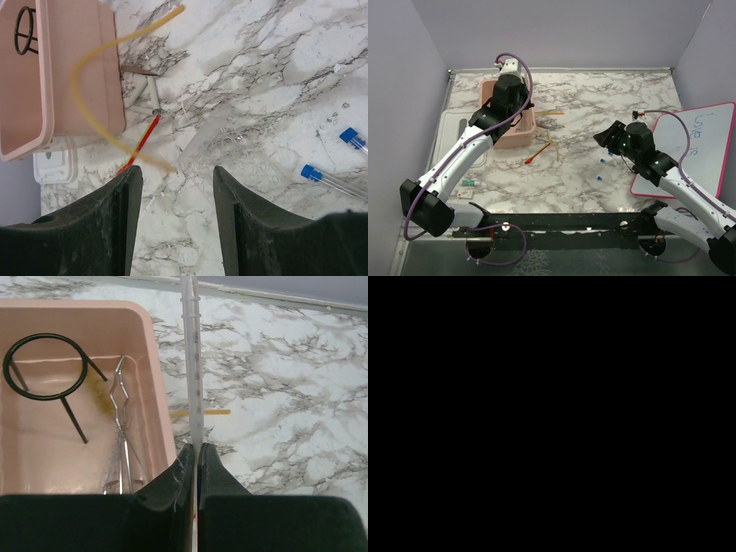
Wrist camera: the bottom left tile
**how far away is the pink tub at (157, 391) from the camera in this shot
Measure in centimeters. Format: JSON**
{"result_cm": 29.6}

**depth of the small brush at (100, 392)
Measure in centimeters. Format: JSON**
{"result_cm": 40.1}

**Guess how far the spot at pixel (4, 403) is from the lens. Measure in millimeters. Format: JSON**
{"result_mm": 369}

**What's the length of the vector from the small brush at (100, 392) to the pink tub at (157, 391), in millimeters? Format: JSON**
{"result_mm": 141}

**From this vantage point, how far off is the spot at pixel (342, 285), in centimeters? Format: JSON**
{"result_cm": 58.0}

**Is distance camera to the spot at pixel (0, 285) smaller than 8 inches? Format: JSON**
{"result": false}

